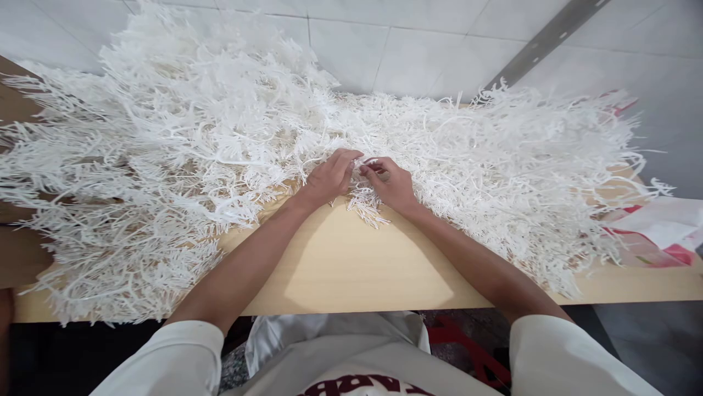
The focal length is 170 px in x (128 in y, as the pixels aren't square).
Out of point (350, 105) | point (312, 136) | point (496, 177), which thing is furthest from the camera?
point (350, 105)

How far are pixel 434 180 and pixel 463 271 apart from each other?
20.8 cm

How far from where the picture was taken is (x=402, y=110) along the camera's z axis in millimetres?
417

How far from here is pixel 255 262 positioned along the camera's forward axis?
24.4 centimetres

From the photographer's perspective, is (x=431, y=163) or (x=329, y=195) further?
(x=431, y=163)

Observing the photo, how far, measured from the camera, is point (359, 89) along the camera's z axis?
17.35 inches

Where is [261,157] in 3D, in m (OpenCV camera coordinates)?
(-0.120, -0.080, 0.253)

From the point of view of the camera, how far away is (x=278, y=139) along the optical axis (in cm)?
29.1

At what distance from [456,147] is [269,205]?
37.5cm

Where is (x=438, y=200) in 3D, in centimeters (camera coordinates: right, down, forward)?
(17.3, 0.6, 31.8)

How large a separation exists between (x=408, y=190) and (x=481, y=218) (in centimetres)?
17.2

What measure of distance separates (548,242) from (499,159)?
23.5 centimetres

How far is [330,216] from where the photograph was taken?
1.053 feet

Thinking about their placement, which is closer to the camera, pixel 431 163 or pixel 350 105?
pixel 431 163

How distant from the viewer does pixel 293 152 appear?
27.8 centimetres

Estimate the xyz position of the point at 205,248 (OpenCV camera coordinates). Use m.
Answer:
(-0.225, 0.108, 0.283)

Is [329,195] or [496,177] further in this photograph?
[496,177]

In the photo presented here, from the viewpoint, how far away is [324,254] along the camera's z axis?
11.72 inches

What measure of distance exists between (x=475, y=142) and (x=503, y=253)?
10.62 inches

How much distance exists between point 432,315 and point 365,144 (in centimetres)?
127.0

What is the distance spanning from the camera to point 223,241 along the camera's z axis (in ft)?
0.964

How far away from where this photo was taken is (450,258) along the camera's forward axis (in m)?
0.283

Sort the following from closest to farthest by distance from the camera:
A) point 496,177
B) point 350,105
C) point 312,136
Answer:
point 312,136
point 496,177
point 350,105
